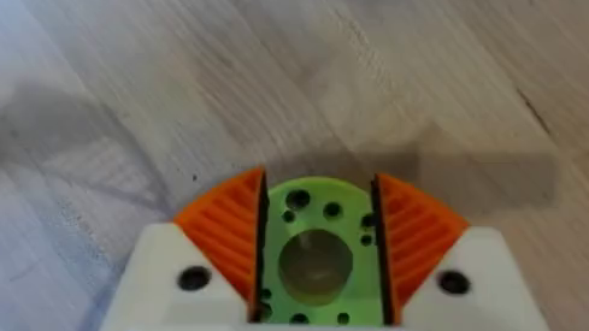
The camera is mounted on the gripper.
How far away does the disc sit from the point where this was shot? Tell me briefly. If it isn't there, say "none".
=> Roughly 22.2 cm from the viewpoint.
